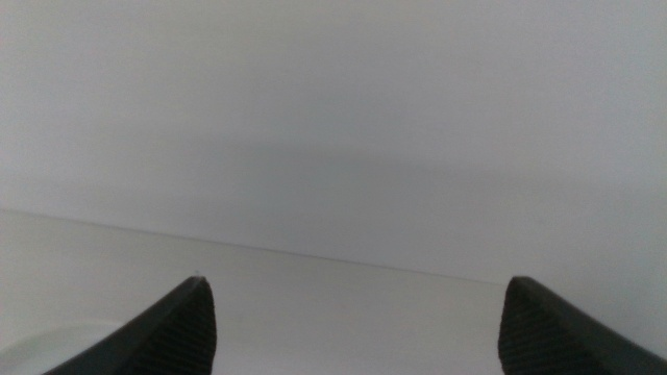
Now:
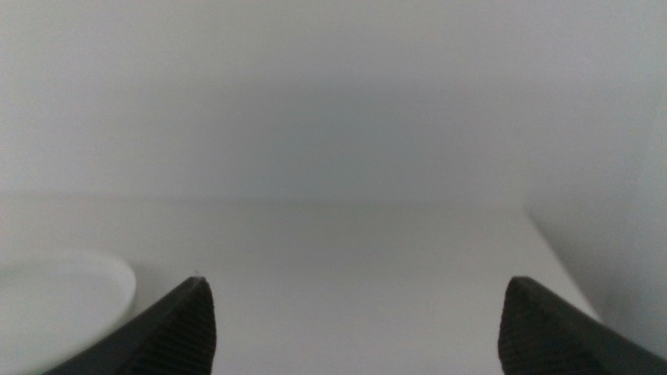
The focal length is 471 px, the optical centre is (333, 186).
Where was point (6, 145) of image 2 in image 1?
[47, 188]
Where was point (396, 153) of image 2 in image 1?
[419, 235]
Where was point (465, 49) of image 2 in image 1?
[498, 150]
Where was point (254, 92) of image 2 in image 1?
[287, 167]
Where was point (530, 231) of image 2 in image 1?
hidden
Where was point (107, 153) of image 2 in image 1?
[142, 206]
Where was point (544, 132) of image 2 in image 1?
[568, 232]
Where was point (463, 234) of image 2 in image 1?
[476, 330]
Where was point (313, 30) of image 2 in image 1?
[349, 118]
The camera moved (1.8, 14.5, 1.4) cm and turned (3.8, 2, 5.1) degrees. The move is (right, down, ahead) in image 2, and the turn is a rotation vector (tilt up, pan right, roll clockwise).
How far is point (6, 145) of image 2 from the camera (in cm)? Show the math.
In image 1: (47, 188)
Lens distortion: small
With the camera's turn undone = (47, 188) rotated by (-3.8, -2, -5.1) degrees = (25, 247)
Shift in y = 247 - 145 = 102 px
Pixels from centre = 247 - 186 = 61 px
Depth = (focal length · move down - pixels from centre · move ahead) / shift = (471 · 14.5 - 61 · 1.4) / 102 = (6829.5 - 85.4) / 102 = 6744.1 / 102 = 66.1 cm
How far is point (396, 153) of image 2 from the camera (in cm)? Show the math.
In image 1: (419, 235)
Lens distortion: small
With the camera's turn undone = (419, 235) rotated by (-3.8, -2, -5.1) degrees = (408, 259)
Shift in y = 259 - 153 = 106 px
Pixels from centre = 259 - 186 = 73 px
Depth = (focal length · move down - pixels from centre · move ahead) / shift = (471 · 14.5 - 73 · 1.4) / 106 = (6829.5 - 102.2) / 106 = 6727.3 / 106 = 63.5 cm
